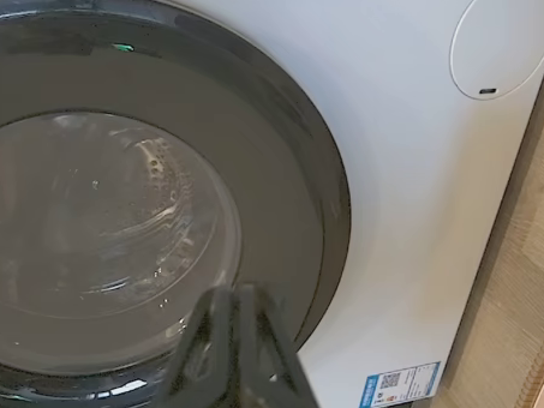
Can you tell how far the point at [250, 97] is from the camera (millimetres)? 483
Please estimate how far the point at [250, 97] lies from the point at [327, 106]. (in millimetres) 92
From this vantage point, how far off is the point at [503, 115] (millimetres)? 619
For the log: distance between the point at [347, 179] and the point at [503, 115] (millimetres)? 176
